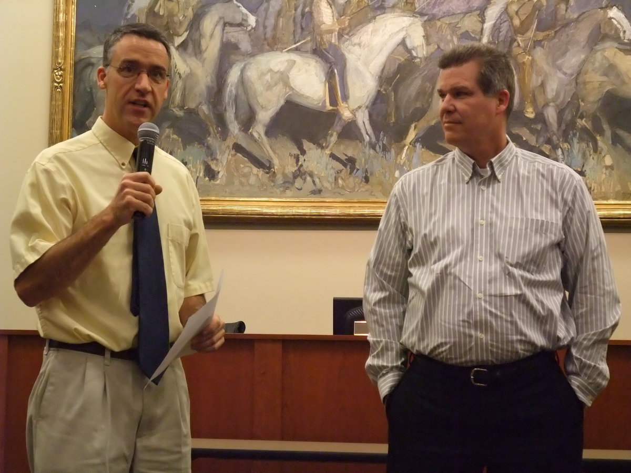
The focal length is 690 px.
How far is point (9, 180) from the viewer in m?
4.41

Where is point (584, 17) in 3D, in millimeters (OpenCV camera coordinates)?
(1672, -1361, 4273)

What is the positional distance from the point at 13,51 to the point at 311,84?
1.95 metres

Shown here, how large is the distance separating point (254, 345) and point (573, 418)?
175cm

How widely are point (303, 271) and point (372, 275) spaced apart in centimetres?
229

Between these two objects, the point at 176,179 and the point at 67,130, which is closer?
the point at 176,179

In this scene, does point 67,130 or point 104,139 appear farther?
point 67,130

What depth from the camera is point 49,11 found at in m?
4.48

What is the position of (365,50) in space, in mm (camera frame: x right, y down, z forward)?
(314, -1176, 4340)

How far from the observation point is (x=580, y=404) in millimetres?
1801

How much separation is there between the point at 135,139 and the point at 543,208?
112 cm

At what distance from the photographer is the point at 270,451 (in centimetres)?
281

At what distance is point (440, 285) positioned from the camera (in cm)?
184

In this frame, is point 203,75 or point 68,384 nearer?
point 68,384

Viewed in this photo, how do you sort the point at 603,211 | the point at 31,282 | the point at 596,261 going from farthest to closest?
the point at 603,211 → the point at 596,261 → the point at 31,282

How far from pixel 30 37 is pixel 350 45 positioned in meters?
2.08

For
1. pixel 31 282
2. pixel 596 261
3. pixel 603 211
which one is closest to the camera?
pixel 31 282

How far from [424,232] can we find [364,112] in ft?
8.30

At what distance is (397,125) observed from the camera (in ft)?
14.1

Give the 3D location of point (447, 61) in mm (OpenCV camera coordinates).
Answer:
(393, -522, 2053)

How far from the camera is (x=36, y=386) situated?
1.58 meters

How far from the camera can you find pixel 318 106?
433 cm

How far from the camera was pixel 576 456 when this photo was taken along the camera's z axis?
69.2 inches
